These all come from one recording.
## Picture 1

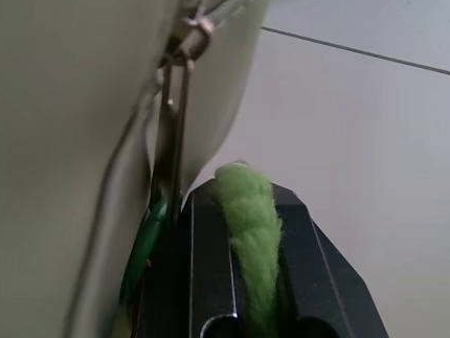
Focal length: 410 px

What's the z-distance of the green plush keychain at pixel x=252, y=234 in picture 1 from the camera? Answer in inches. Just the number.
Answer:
2.6
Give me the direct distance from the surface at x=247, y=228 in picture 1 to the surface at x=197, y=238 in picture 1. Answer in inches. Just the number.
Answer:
0.3
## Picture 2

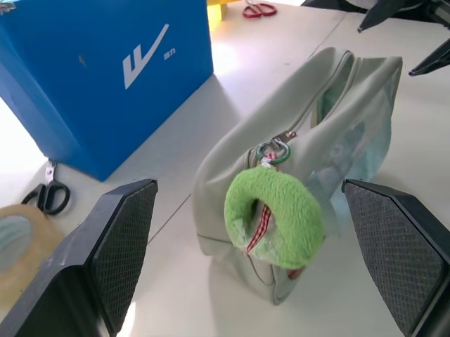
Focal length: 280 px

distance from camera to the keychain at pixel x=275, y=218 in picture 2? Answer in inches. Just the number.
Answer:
6.2
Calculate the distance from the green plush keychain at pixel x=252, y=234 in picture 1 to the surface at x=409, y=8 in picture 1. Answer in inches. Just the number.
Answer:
7.2
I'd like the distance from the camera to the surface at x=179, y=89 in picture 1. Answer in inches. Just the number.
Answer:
2.5
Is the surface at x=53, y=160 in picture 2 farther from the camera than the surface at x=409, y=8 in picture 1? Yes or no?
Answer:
yes
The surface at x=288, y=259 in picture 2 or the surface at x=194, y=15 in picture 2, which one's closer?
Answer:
surface at x=288, y=259 in picture 2
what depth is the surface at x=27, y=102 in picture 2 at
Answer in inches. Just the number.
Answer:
12.3
